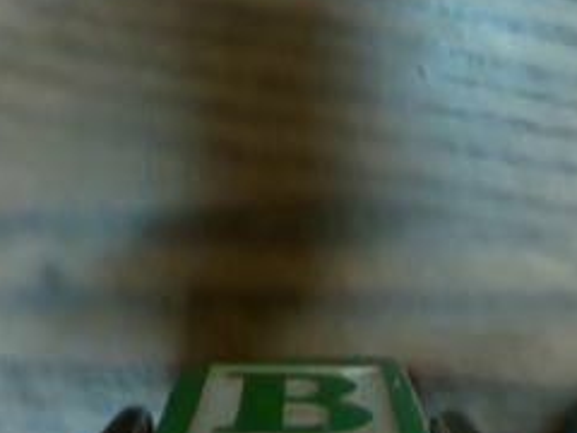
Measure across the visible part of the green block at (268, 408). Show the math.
True span ≈ 3.0 cm
Endpoints: (167, 408), (421, 408)
Apparent span = 421 - 167 = 254 px
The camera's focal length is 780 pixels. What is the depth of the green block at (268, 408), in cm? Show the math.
Distance from the camera = focal length × true span / apparent span = 780 × 3.0 / 254 = 9.2 cm
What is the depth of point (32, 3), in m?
0.102
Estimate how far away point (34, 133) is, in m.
0.104
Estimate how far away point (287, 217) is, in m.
0.105
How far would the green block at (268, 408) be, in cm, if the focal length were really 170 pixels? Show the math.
Distance from the camera = focal length × true span / apparent span = 170 × 3.0 / 254 = 2.0 cm
